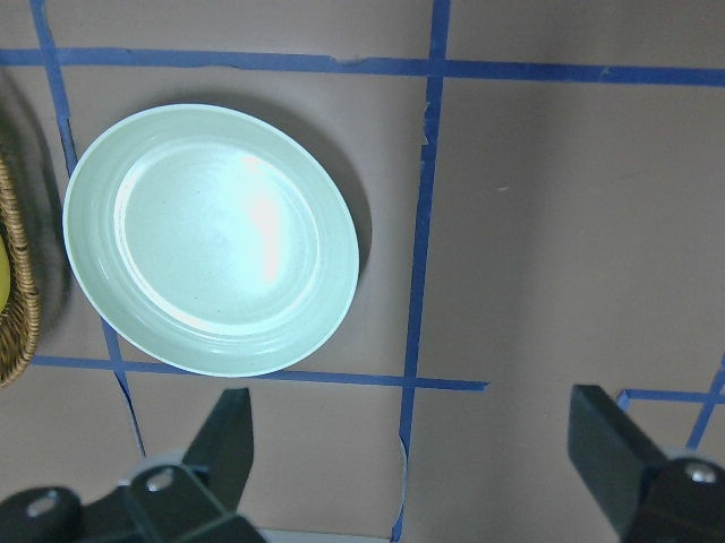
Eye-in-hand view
alignment offset from the gripper's centerline to the plate located at (212, 242)	12.7 cm to the left and 1.4 cm up
fingertip plane to the plate located at (212, 242)	21.3 cm
